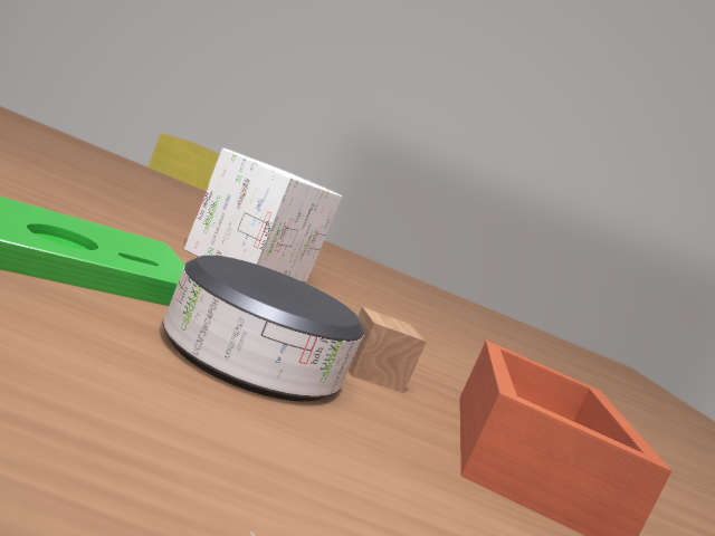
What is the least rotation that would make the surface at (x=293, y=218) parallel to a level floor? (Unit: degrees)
90°
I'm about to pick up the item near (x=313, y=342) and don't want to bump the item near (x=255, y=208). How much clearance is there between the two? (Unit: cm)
10.6 centimeters
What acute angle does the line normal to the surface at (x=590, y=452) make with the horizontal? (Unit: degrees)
0°
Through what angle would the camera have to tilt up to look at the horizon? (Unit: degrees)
7°
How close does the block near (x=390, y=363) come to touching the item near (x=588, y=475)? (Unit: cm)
3.2 centimeters
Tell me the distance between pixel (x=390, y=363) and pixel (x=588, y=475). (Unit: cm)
11.1 centimeters
